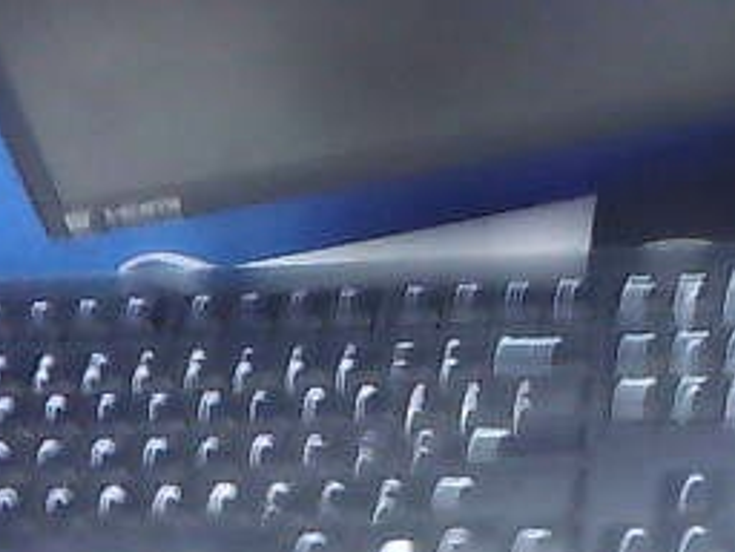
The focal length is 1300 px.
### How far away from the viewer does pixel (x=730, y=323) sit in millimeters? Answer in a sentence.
Its depth is about 458 millimeters.

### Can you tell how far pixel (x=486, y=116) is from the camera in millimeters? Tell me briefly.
Around 389 millimeters.

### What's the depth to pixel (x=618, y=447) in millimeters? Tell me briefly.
434 millimeters or so.

